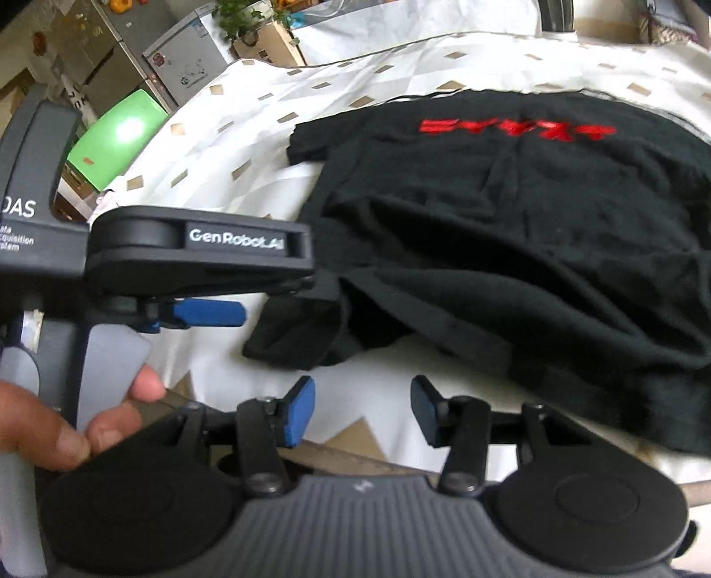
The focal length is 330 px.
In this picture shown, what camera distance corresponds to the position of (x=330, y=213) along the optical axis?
1.069 feet

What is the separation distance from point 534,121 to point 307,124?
1.006ft

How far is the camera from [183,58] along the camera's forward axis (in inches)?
49.05

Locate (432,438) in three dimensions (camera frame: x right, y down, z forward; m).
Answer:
(0.022, 0.042, 0.101)

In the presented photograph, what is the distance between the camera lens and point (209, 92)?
705 millimetres

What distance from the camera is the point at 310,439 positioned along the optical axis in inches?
7.84

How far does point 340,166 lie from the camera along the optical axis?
1.171ft

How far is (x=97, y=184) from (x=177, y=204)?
0.297 metres

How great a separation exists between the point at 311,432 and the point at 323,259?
15.3 centimetres

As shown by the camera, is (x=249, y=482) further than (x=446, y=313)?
No

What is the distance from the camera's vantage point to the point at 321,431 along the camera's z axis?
0.200 m

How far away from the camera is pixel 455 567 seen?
1.43 inches

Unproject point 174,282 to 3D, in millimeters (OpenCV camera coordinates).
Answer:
(-73, -10, 113)

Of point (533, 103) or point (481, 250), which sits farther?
point (533, 103)

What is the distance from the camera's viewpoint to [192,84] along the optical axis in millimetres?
1403

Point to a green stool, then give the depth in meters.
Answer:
[121, 138], 0.564 meters

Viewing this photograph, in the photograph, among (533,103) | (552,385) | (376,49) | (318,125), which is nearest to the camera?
(552,385)

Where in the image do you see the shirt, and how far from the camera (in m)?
(533, 213), 0.236 m

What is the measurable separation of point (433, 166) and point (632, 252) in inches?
8.04
